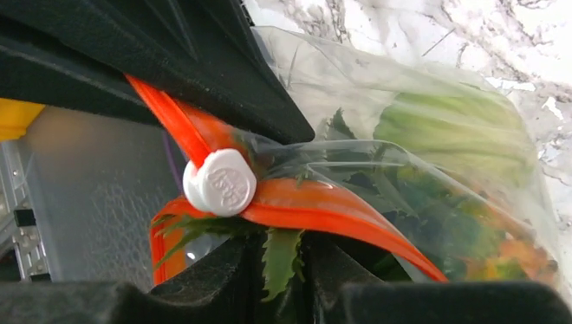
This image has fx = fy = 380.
Given the surface at (x=238, y=60) and the surface at (x=165, y=200), the farther one from the lens is the surface at (x=165, y=200).
Given the surface at (x=341, y=63) and the surface at (x=170, y=119), the farther one from the lens is the surface at (x=341, y=63).
Given the surface at (x=388, y=65) and the surface at (x=138, y=207), the farther one from the lens is the surface at (x=138, y=207).
From the viewpoint of this photo, the surface at (x=522, y=284) is 0.034 m away.
